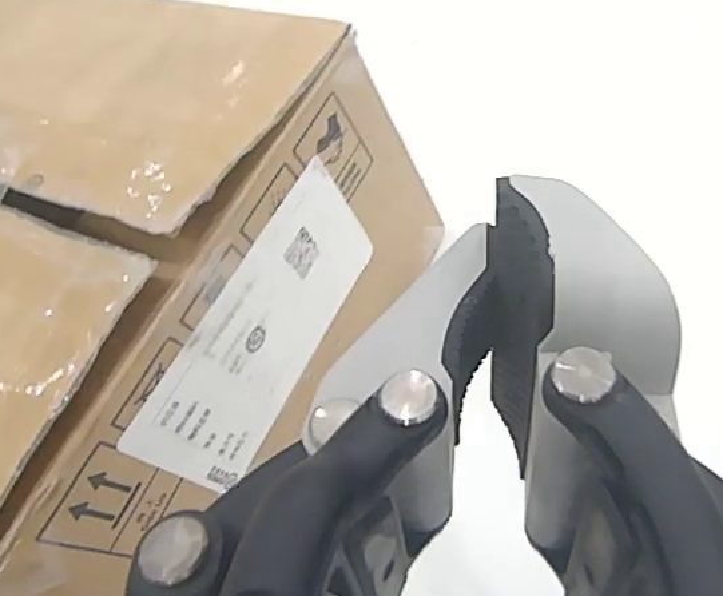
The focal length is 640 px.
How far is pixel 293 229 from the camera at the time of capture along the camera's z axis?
276 millimetres

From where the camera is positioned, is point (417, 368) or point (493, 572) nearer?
point (417, 368)

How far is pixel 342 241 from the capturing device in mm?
304

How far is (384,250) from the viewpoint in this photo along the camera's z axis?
0.332 m

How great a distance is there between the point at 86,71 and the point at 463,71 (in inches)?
9.76

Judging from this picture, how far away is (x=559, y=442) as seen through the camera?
83 mm

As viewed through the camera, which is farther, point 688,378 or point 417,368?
point 688,378

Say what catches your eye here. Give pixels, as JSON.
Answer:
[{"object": "white label", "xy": [245, 336]}]

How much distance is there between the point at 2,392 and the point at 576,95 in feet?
1.140

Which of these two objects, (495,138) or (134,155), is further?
(495,138)

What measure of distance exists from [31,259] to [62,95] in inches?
3.39

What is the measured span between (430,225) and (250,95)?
0.441 feet

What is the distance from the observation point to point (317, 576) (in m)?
0.071

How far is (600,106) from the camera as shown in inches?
15.56

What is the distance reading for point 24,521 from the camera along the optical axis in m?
0.225

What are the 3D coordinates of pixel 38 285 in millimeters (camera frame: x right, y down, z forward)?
(-112, -6, 252)

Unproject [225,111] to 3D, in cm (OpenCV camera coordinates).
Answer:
(-5.4, -7.3, 26.2)

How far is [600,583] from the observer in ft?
0.267
